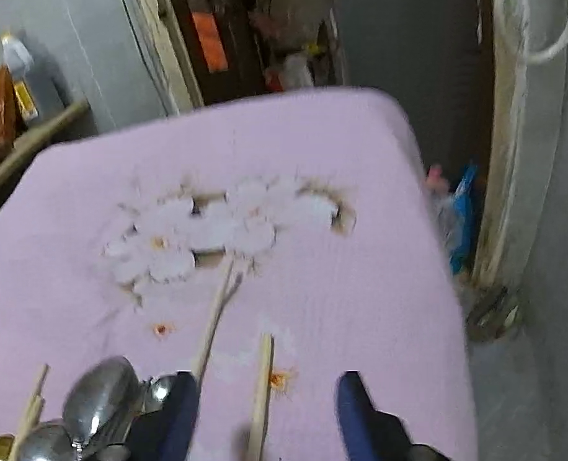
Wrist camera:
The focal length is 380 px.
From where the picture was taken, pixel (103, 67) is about 73.7 centimeters away.
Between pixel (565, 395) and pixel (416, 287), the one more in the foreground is pixel (416, 287).
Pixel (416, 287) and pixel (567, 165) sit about 73.5 centimeters from each other.
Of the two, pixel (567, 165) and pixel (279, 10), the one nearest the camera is pixel (567, 165).
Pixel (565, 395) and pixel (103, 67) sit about 125.5 centimeters from each other.
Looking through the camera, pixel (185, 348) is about 18.0 centimeters away.
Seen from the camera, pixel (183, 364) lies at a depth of 17.3 centimeters.
